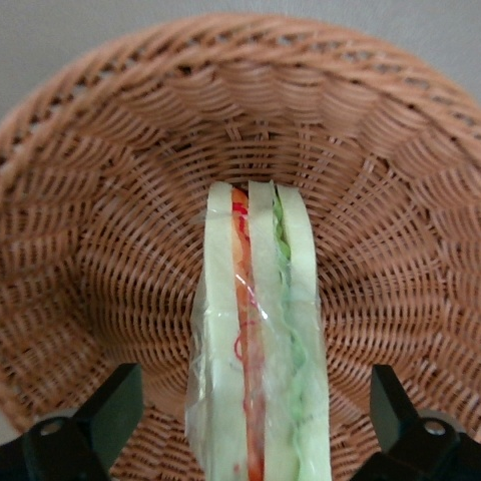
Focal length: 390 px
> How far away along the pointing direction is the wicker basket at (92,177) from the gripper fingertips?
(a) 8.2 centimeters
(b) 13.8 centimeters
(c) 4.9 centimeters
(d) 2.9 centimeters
c
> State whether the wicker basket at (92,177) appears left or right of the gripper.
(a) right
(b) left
b
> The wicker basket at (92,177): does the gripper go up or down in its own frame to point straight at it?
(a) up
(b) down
a
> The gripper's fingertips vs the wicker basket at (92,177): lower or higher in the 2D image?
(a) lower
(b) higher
a
